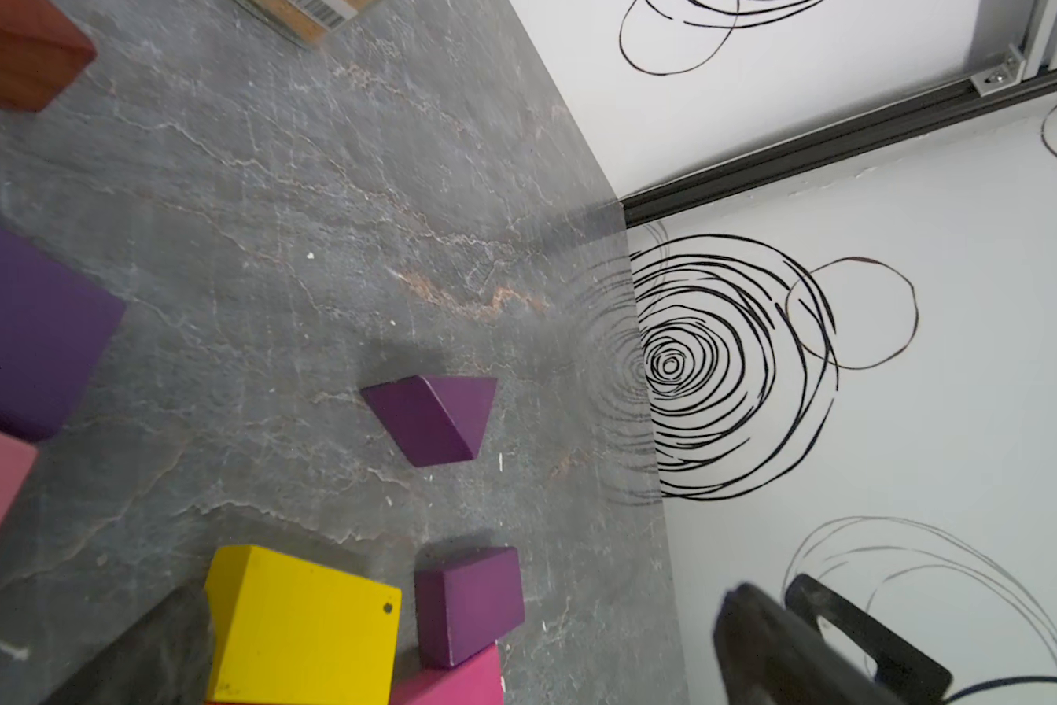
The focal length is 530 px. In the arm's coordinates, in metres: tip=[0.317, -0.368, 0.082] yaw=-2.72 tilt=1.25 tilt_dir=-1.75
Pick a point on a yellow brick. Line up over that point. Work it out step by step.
Yellow brick: at (302, 629)
Going straight down, the gripper lands at: (238, 599)
Gap right in the image ≈ 0.021 m
Gap up in the image ≈ -0.007 m
Image right, in the arm's axes = (cos(yaw), sin(yaw)) = (cos(-2.72), sin(-2.72)) = (-0.912, -0.409)
Image up, in the arm's axes = (-sin(yaw), cos(yaw)) = (0.409, -0.912)
Move = gap right · image right + gap up · image up = 0.021 · (-0.912, -0.409) + (-0.007) · (0.409, -0.912) = (-0.022, -0.002) m
Goal = tip + move = (0.317, -0.368) + (-0.022, -0.002) = (0.295, -0.370) m
Length of the move = √((-0.022)² + (-0.002)²) = 0.022 m
Lined up to begin with (within 0.02 m)? 0.022 ≥ 0.02, so no
